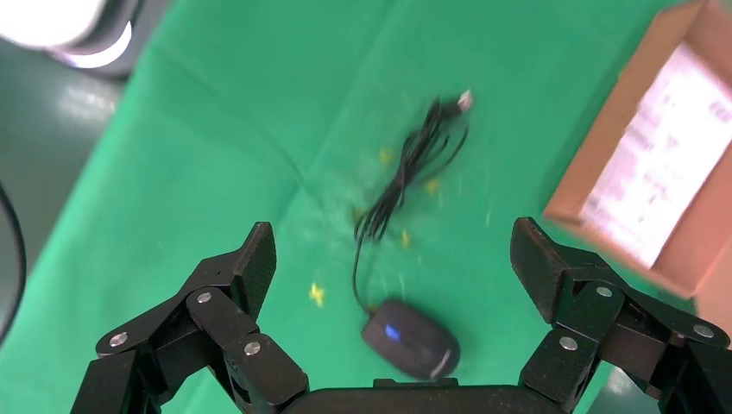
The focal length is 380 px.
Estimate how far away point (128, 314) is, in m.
0.31
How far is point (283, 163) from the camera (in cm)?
31.8
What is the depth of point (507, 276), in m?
0.39
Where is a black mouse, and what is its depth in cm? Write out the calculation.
Location: (410, 340)
Edge pixels: (397, 367), (428, 317)
Apparent size = sqrt((428 - 397)^2 + (367 - 317)^2) = 59 px
Physical size ≈ 5.6 cm
Depth = focal length * physical size / apparent size = 380 * 5.6 / 59 = 36.1 cm
